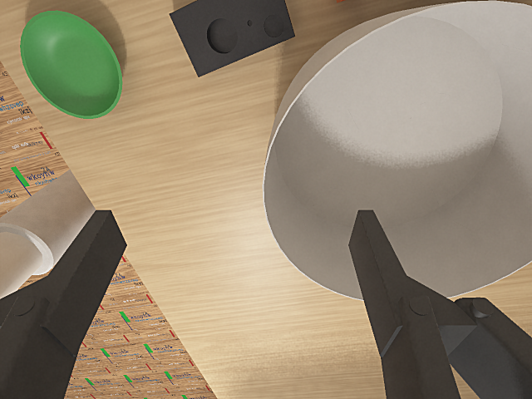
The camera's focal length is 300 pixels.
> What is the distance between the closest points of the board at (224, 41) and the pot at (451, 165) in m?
approx. 0.021 m
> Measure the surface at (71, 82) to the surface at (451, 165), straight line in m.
approx. 0.391 m
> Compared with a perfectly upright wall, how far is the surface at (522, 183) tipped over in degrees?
approx. 2°
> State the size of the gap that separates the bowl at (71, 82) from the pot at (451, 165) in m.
approx. 0.142 m
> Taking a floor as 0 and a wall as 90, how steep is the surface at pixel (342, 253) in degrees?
approx. 87°
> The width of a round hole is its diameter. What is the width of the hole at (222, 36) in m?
approx. 0.026 m
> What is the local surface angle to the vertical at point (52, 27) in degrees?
approx. 44°
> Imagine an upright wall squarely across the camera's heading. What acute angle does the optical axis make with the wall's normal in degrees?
approx. 59°
